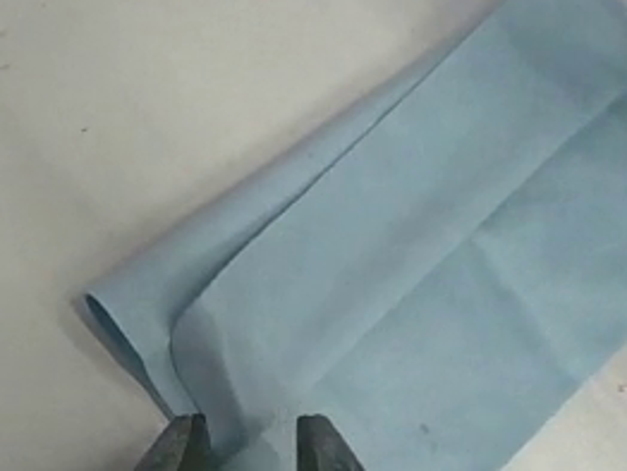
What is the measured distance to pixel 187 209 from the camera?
0.17 m

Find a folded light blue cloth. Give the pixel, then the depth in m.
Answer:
(441,271), 0.181 m

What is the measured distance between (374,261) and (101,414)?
0.191ft

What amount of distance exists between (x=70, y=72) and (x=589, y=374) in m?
0.12

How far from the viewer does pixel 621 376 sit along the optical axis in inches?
7.44

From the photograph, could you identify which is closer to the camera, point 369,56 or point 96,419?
point 96,419

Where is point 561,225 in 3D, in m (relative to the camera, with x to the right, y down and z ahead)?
(0.050, -0.002, 0.195)

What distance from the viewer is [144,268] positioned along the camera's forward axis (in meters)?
0.16

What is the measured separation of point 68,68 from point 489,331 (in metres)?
0.09

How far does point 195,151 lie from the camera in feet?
0.57

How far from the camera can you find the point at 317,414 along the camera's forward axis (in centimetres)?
14.9

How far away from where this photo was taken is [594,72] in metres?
0.21

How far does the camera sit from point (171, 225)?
166mm

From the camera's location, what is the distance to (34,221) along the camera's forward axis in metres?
0.16

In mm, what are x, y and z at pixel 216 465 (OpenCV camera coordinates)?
(-16, 39, 154)

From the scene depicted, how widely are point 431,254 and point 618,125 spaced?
5.9cm

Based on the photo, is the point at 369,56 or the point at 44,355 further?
the point at 369,56
